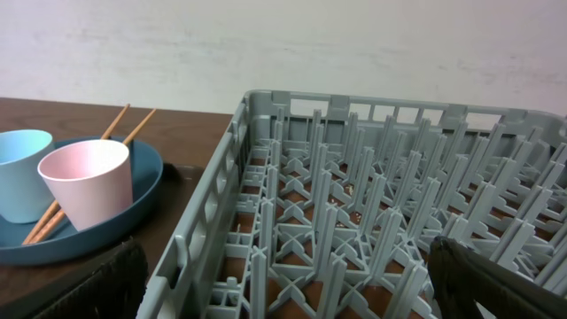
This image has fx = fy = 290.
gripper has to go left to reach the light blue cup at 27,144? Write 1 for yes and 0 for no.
1
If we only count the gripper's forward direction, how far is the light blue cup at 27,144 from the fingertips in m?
0.217 m
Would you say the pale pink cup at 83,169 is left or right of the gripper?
left
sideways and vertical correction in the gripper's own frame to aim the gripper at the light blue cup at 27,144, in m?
left: 0.281 m, then down: 0.046 m
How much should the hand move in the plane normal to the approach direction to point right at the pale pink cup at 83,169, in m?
left: 0.211 m, then down: 0.066 m
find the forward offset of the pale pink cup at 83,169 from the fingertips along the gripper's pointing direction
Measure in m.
0.197 m
